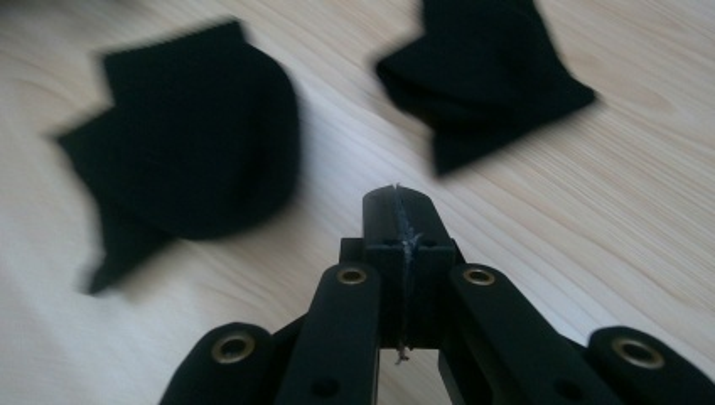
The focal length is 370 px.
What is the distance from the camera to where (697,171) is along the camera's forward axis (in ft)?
0.574

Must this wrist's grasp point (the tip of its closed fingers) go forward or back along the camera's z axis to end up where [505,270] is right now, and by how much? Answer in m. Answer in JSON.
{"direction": "forward", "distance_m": 0.037}

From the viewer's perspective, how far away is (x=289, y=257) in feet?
0.482

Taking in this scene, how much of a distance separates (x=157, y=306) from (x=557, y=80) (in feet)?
0.669

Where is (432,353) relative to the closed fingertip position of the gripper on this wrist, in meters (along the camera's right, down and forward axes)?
(0.018, 0.048, 0.019)

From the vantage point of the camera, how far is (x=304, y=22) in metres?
0.205

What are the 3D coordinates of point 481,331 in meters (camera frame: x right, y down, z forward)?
(0.020, 0.021, 0.058)

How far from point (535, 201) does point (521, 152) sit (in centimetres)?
2.6

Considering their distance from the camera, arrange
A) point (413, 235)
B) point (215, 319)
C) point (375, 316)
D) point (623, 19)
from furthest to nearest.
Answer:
1. point (623, 19)
2. point (215, 319)
3. point (413, 235)
4. point (375, 316)

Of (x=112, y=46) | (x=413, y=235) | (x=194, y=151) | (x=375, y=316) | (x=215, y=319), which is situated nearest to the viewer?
(x=375, y=316)

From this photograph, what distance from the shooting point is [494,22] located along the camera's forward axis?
18.1 cm

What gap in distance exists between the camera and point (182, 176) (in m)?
0.157

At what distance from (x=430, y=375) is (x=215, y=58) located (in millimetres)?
174

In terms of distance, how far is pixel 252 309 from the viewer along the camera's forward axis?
0.138 metres

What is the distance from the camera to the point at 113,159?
15.9cm

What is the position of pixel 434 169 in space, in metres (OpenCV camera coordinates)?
(0.035, -0.015, 0.168)

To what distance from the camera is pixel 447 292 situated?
0.074 m

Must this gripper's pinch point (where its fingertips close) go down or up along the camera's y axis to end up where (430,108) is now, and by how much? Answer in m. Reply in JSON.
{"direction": "up", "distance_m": 0.049}

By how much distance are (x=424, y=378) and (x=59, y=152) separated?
181 mm

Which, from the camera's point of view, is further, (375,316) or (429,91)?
(429,91)

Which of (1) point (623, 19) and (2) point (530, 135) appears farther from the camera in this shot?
(1) point (623, 19)

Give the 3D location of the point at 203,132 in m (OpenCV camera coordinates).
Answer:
(-0.070, -0.032, 0.167)

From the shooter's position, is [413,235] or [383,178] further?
[383,178]

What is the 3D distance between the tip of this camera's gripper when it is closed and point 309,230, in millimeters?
50

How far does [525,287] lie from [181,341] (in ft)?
0.435

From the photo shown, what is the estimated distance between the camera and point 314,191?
6.31 inches

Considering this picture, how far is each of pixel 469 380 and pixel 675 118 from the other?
0.668ft
